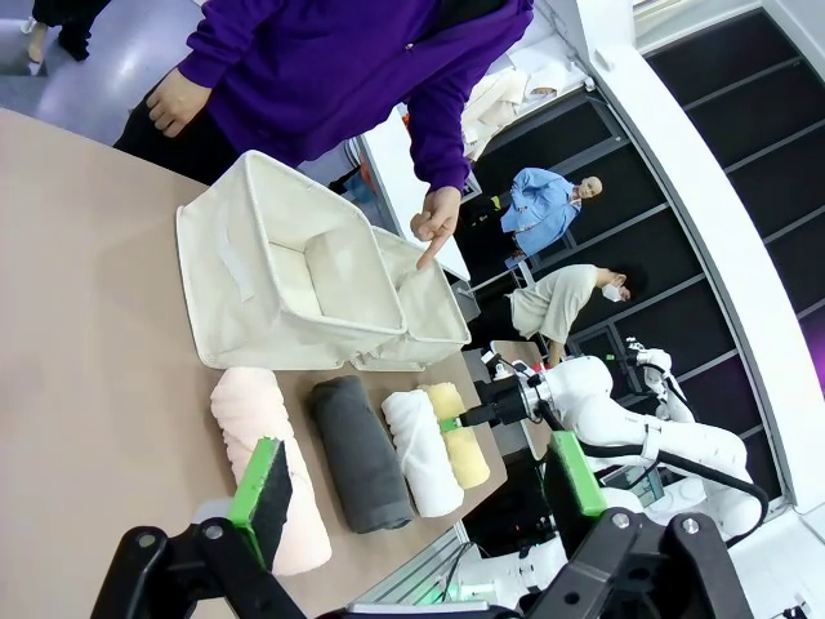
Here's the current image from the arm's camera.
[request] In the wrist camera's frame, what's the left/right, up/down and forward/back translation from the yellow towel at (471, 470) to the grey towel at (362, 458)? Use inches. A rough figure will do. Positive means right and up and forward. Answer in JSON.
[reply] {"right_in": -7, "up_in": 5, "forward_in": -12}
[request] Which way, left or right, should the white towel at (436, 490) be dragged across the image to reach the pale pink towel at (248, 400)? Answer in JSON.
[reply] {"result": "left"}
[request] Is the grey towel at (362, 458) skinnier than 5 inches? Answer in JSON.
[reply] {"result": true}
[request] For the pale pink towel at (248, 400) to reach the white towel at (436, 490), which depth direction relative to the camera is needed: farther or closer? Answer in JSON.
[reply] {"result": "farther"}
